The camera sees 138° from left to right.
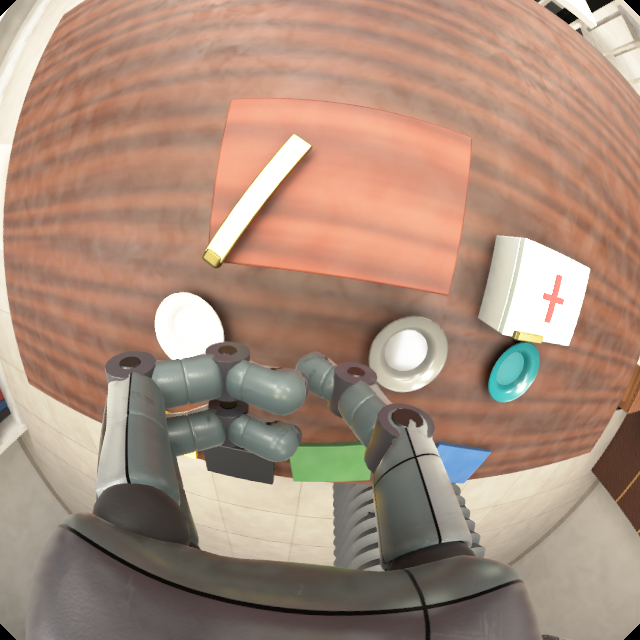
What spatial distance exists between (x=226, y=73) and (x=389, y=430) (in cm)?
38.8

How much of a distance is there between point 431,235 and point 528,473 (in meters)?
2.54

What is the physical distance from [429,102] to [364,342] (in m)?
0.31

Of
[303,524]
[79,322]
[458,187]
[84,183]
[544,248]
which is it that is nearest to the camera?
[458,187]

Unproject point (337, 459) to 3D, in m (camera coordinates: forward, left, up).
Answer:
(0.369, -0.027, -0.214)

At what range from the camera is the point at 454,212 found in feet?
0.59

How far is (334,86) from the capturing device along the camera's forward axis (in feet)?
0.72

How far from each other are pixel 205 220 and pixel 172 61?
0.26 metres

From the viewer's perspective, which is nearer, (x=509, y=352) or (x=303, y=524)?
(x=509, y=352)

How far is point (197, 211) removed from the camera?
0.27m

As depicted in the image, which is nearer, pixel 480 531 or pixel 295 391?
pixel 295 391

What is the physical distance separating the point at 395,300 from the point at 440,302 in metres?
0.06

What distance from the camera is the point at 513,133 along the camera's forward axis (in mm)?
221

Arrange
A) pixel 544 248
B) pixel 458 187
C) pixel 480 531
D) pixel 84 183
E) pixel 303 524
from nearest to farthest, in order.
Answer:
pixel 458 187
pixel 544 248
pixel 84 183
pixel 303 524
pixel 480 531

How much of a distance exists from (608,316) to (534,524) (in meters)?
3.95

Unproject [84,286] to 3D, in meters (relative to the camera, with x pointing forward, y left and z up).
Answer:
(0.302, 0.372, 0.053)

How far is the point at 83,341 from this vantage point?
33.3 cm

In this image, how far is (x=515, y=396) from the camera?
12.61 inches

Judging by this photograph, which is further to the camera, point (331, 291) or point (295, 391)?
point (331, 291)

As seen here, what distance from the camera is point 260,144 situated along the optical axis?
16.7cm

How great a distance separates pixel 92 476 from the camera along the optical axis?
1726 millimetres

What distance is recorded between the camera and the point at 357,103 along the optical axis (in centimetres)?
22.7

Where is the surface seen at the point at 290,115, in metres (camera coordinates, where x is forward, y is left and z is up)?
(0.159, 0.022, 0.155)
